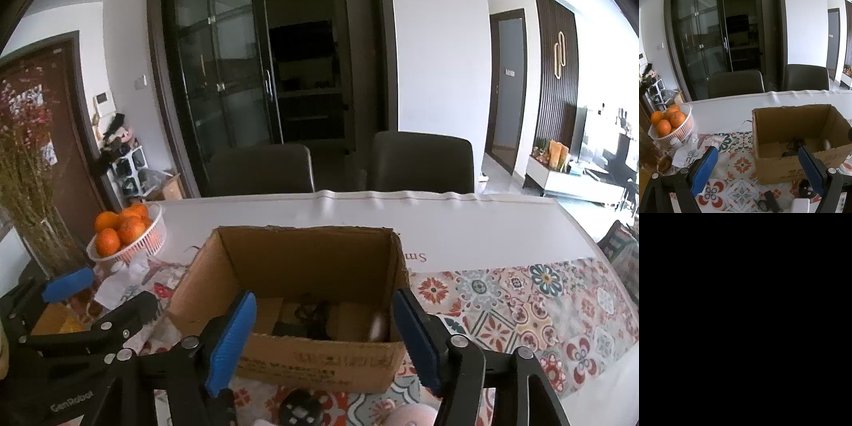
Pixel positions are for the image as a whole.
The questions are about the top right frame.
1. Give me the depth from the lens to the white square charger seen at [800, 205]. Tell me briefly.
Approximately 6.6 inches.
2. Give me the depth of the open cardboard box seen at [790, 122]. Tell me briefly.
Approximately 11.8 inches.
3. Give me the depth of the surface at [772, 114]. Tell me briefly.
Approximately 11.4 inches.
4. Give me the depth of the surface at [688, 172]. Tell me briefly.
Approximately 2.7 inches.
